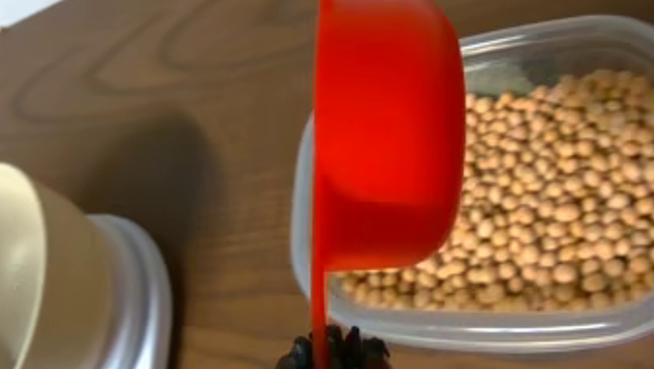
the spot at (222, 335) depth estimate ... 37.2cm
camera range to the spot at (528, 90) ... 26.2cm
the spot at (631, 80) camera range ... 23.6cm
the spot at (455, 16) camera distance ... 35.1cm
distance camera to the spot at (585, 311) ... 20.7cm
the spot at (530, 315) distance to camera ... 21.6cm
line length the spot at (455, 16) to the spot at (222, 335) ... 22.7cm
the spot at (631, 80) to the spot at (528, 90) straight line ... 4.0cm
